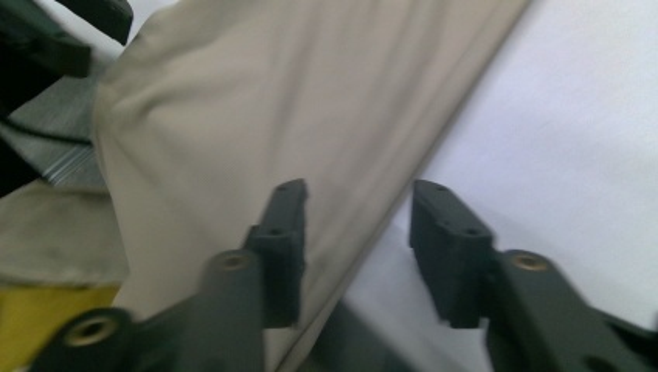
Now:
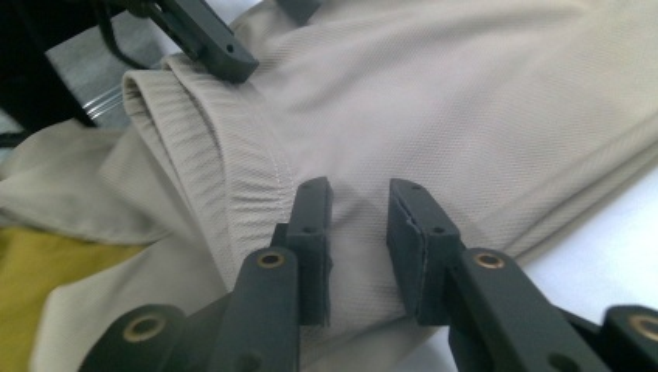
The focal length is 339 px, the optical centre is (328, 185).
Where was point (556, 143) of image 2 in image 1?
[483, 82]
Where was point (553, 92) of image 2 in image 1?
[471, 45]
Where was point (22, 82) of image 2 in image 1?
out of view
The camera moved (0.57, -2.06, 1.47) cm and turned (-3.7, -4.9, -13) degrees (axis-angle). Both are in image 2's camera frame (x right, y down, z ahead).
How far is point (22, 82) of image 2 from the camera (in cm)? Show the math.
In image 1: out of view, so can't triangulate
Depth by eye ≈ 32.7 cm
